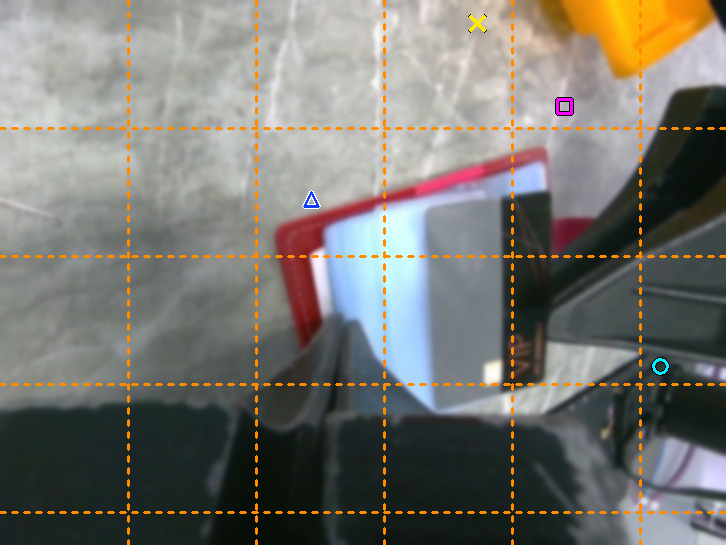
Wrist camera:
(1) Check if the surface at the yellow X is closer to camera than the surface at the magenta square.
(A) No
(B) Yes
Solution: (B)
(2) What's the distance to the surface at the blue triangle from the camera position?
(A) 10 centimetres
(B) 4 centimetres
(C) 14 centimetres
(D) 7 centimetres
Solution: (C)
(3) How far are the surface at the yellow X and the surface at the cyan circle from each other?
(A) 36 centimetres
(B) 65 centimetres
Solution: (A)
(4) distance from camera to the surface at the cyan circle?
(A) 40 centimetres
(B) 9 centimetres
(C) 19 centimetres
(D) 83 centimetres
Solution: (A)
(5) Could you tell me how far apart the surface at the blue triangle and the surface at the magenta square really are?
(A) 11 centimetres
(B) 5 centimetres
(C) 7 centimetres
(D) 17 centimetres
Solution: (D)
